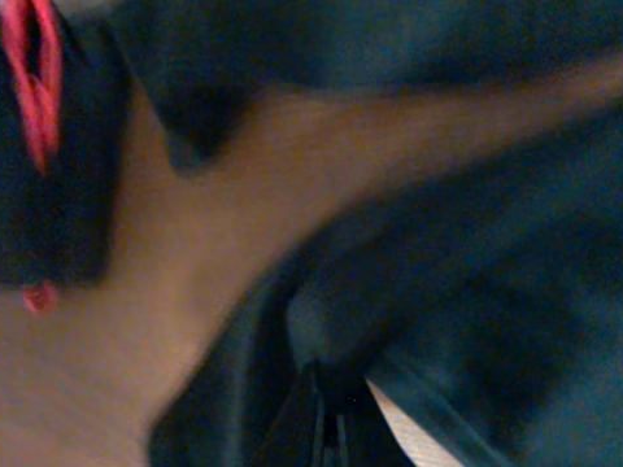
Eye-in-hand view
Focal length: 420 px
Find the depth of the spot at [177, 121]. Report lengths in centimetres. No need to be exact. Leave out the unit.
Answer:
24
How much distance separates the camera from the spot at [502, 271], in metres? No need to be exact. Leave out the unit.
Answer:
0.15
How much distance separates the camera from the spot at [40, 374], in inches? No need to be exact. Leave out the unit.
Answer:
13
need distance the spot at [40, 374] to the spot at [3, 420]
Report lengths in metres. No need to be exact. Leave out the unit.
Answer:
0.08
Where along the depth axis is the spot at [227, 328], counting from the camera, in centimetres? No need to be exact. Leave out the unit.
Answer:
22
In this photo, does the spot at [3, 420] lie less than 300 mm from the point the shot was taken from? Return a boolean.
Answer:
False
